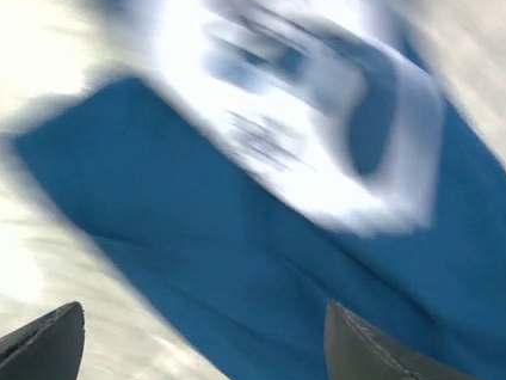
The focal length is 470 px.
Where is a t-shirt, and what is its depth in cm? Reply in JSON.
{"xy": [304, 247], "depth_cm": 29.6}
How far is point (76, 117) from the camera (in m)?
0.285
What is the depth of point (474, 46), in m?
0.296
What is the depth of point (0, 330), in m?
0.292
